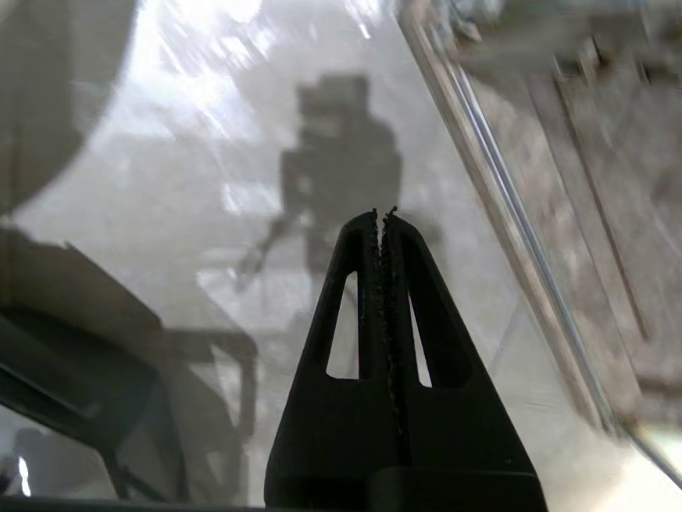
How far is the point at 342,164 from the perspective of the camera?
55.3 cm

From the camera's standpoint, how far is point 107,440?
0.380m

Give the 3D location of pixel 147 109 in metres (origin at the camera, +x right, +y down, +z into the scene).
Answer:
(-0.194, -0.147, 0.499)

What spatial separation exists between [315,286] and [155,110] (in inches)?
10.23

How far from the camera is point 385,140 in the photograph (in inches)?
21.70

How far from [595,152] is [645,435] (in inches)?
16.40

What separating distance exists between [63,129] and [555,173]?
0.519 m

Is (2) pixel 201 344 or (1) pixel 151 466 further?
(2) pixel 201 344

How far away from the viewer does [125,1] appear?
1.506ft

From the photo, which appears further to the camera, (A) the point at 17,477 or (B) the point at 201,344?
(B) the point at 201,344

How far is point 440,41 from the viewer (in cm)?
46.8

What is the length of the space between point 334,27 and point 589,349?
508 millimetres

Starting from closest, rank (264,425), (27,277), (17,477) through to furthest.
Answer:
(17,477), (27,277), (264,425)

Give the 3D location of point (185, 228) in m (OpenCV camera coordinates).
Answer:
(-0.171, -0.030, 0.551)

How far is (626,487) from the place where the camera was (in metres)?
0.831

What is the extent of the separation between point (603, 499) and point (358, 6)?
2.773ft

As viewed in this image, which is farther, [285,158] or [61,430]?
[285,158]

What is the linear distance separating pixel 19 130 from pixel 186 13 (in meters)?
0.203

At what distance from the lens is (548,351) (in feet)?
2.310

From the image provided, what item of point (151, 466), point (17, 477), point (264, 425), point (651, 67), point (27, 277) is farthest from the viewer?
point (264, 425)

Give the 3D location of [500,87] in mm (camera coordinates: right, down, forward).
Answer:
(160, -170, 507)

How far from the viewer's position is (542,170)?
0.554 metres

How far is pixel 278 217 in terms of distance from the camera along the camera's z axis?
0.563m
